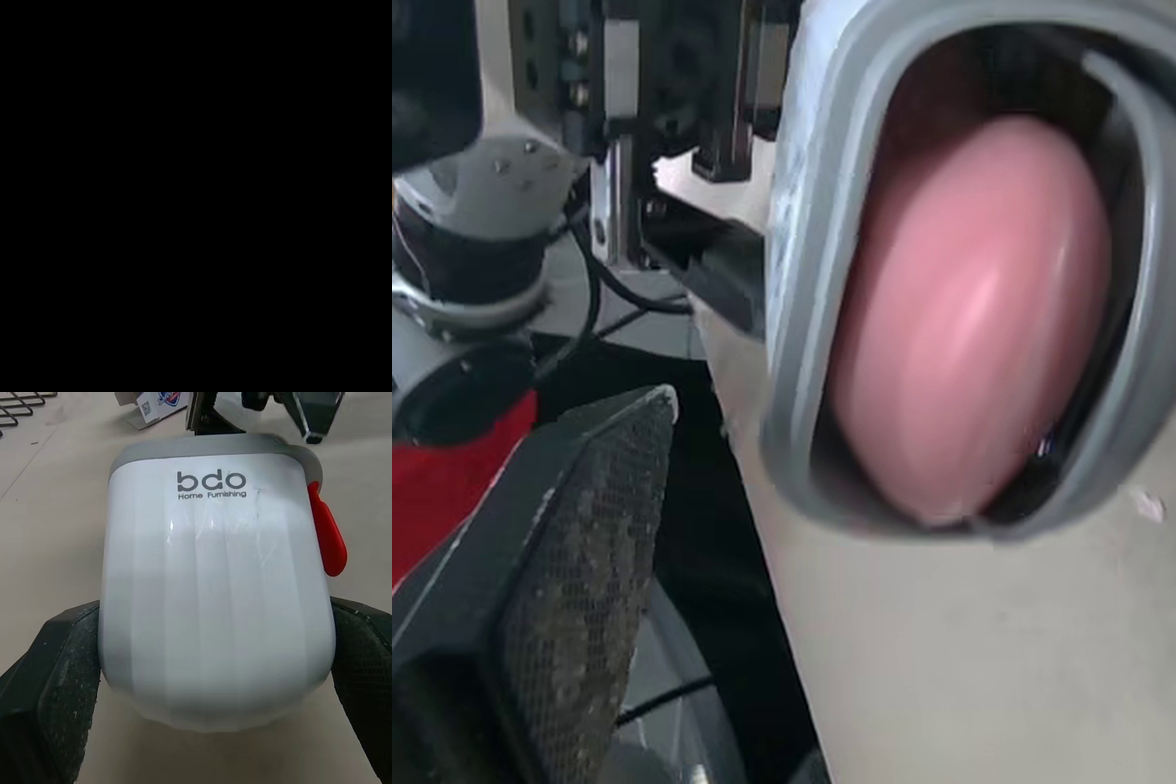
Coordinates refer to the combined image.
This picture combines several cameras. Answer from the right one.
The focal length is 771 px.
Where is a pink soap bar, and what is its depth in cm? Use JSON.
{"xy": [969, 318], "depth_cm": 7.0}
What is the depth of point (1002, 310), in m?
0.069
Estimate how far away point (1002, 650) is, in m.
0.160
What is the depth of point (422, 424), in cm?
32.2
